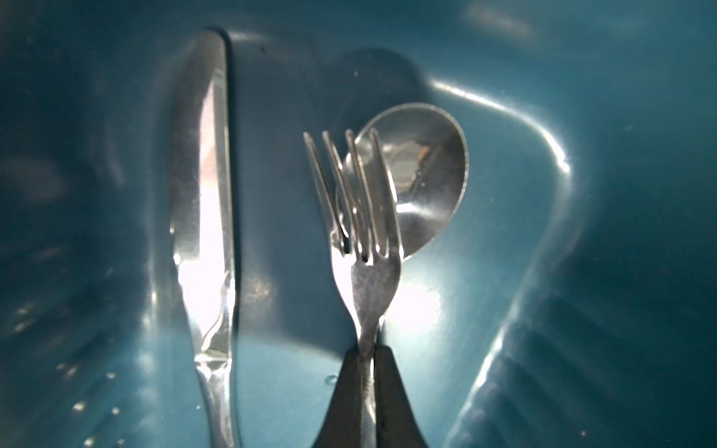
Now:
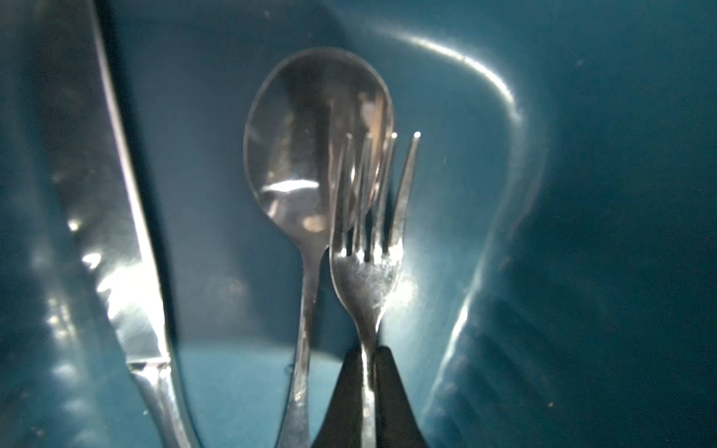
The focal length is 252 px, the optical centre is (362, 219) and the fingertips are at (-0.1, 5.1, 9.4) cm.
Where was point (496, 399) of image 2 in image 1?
[527, 428]
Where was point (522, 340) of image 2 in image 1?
[557, 374]
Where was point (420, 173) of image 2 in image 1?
[468, 209]
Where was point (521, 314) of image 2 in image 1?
[558, 350]
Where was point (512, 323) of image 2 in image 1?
[548, 357]
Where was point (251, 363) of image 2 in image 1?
[297, 370]
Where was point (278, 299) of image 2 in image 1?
[328, 312]
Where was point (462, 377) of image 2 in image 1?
[493, 404]
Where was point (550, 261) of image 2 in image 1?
[588, 301]
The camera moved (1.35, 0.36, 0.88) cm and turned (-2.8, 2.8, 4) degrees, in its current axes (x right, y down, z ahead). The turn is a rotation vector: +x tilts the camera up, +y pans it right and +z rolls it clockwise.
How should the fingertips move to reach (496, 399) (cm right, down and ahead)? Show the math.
In image 1: (527, 428)
Lens distortion: small
Without the rotation = (527, 428) rotated by (2.8, -2.8, -4) degrees = (517, 392)
Disparity in x = 517 - 496 = 21 px
Pixels from centre = 517 - 362 = 155 px
Depth = (focal length * move right - pixels from centre * move ahead) / disparity = (252 * 1.35 - 155 * 0.88) / 21 = (340.2 - 136.4) / 21 = 203.8 / 21 = 9.7 cm
Right of the camera: about 5.2 cm
Down from the camera: about 6.5 cm
Offset = (right, down, depth) - fingertips = (5.2, 6.5, 9.7) - (-0.1, 5.1, 9.4) = (5.3, 1.4, 0.3) cm
Is that point where the fingertips would close? no
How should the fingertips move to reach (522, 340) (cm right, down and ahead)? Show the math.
In image 1: (557, 374)
Lens distortion: small
Without the rotation = (557, 374) rotated by (2.8, -2.8, -4) degrees = (542, 340)
Disparity in x = 542 - 522 = 20 px
Pixels from centre = 542 - 362 = 180 px
Depth = (focal length * move right - pixels from centre * move ahead) / disparity = (252 * 1.35 - 180 * 0.88) / 20 = (340.2 - 158.4) / 20 = 181.8 / 20 = 9.1 cm
Right of the camera: about 5.8 cm
Down from the camera: about 4.1 cm
Offset = (right, down, depth) - fingertips = (5.8, 4.1, 9.1) - (-0.1, 5.1, 9.4) = (5.9, -1.0, -0.3) cm
Is that point where the fingertips would close? no
